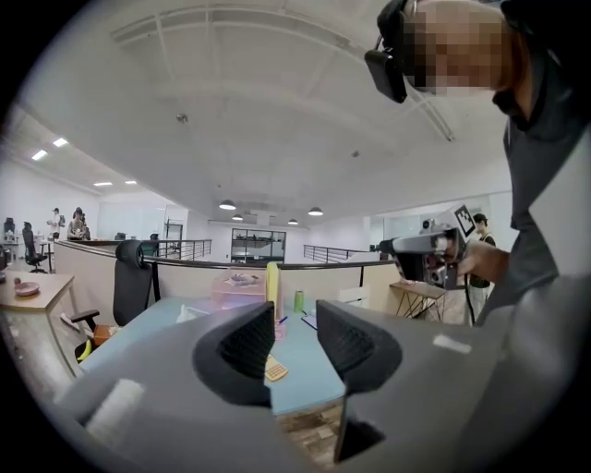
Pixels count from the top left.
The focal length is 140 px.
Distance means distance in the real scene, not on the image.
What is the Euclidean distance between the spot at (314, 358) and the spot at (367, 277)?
Best guess: 1.10 meters.
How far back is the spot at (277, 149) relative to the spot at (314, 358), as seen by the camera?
2.61 meters farther.
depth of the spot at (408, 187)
Roughly 2.73 meters from the viewpoint.
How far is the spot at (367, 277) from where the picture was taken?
Roughly 1.32 meters.
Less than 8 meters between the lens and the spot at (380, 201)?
Yes
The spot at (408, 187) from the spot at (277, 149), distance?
My estimate is 3.32 meters.
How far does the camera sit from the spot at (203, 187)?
4.14 meters from the camera.
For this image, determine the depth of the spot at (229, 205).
It's 3.84 meters away.
